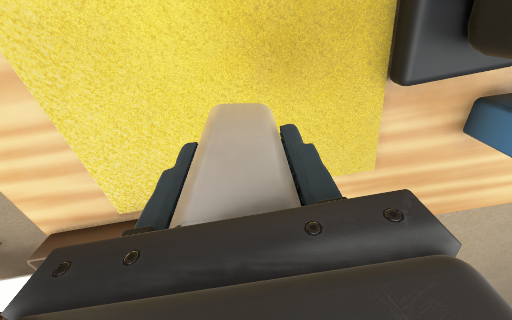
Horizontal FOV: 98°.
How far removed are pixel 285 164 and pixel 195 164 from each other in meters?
0.04

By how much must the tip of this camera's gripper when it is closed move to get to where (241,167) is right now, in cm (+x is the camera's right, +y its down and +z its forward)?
(0.4, 1.3, -5.7)

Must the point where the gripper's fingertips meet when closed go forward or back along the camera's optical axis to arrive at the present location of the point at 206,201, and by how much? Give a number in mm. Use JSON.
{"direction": "back", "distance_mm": 75}

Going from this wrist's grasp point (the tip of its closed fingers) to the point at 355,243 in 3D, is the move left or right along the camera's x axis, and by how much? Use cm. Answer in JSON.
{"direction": "right", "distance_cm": 3.4}

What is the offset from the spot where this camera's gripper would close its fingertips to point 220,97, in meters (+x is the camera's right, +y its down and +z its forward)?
(-0.039, -0.076, 0.154)

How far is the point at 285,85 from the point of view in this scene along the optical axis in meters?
0.30

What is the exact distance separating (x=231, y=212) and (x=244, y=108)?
0.324 ft

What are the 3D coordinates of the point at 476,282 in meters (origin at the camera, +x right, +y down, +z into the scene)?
(0.041, 0.023, 0.042)

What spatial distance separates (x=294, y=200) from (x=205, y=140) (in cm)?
6.0

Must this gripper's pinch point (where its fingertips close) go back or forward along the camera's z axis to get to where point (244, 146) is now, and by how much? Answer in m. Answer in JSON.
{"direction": "back", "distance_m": 0.042}

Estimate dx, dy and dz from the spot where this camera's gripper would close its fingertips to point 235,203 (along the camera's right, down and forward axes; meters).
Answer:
(0.003, 0.024, -0.075)

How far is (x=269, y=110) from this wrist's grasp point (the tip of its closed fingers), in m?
0.04

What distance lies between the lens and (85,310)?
2.05 inches

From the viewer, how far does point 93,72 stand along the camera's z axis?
0.28 m

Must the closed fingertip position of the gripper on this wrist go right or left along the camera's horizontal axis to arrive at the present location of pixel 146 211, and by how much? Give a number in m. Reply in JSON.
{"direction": "left", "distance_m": 0.037}

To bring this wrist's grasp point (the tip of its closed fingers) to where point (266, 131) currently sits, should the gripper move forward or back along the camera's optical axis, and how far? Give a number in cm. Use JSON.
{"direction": "back", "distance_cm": 2.6}

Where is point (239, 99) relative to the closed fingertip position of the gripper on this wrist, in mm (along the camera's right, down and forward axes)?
(-13, -74, 157)

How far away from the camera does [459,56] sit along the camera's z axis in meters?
0.26

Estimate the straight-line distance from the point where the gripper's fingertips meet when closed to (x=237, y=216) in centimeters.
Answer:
8.5

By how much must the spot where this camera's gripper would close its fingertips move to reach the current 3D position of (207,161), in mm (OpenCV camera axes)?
(-11, 10, -53)
